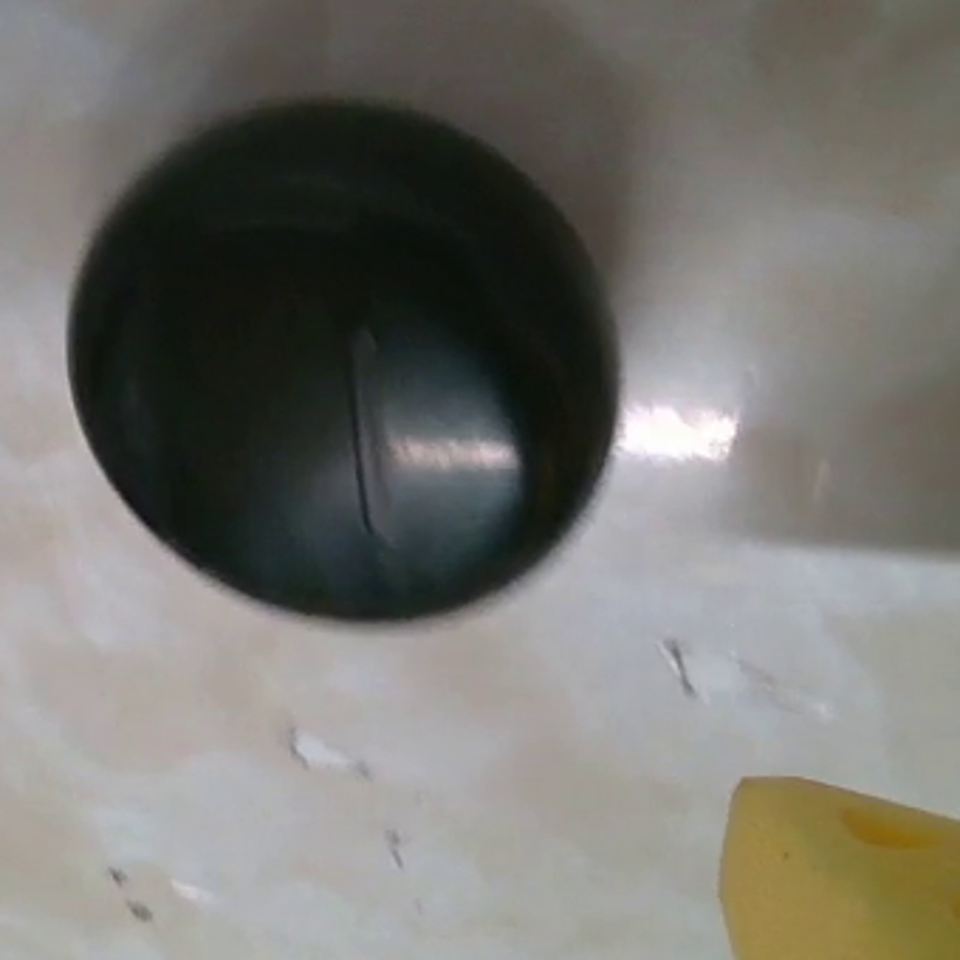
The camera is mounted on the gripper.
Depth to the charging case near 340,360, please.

approximately 8.9 centimetres

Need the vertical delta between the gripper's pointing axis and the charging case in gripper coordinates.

up 3.7 centimetres

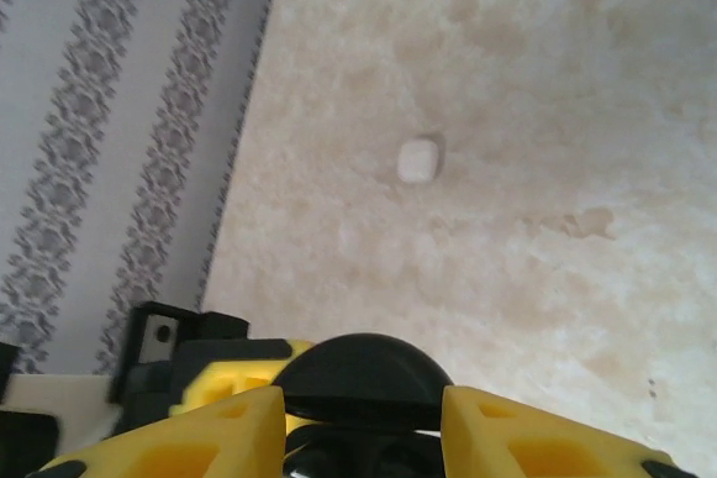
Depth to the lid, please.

approximately 10.1 centimetres

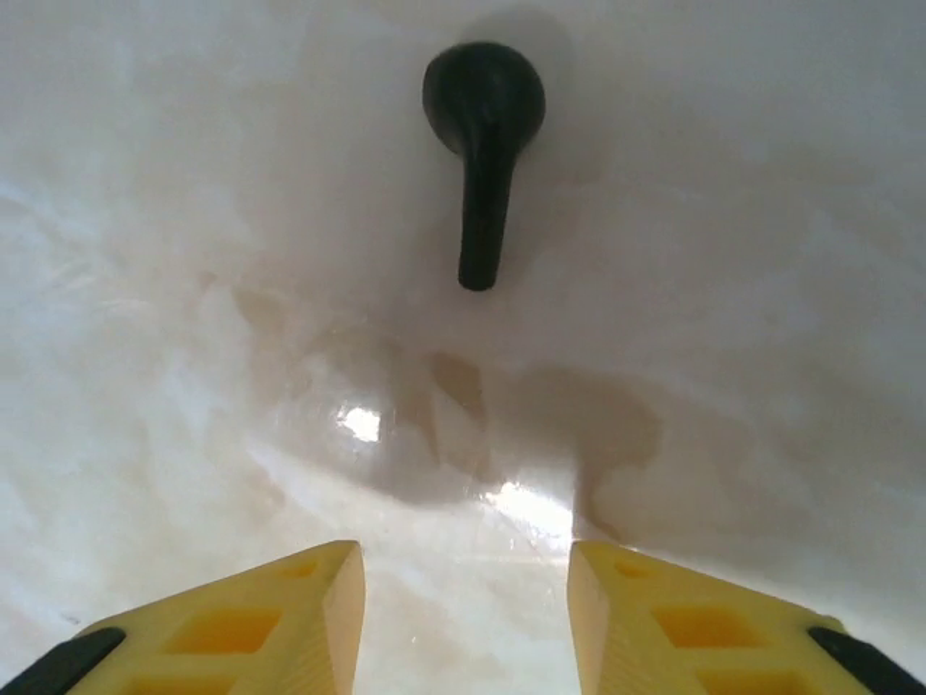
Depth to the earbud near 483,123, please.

approximately 7.2 centimetres

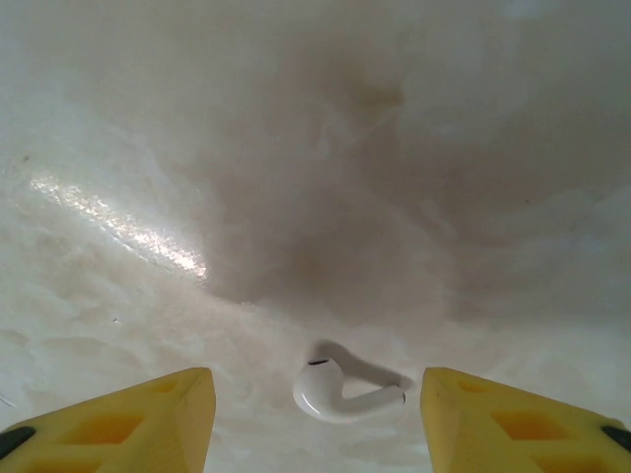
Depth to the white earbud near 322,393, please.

approximately 11.4 centimetres

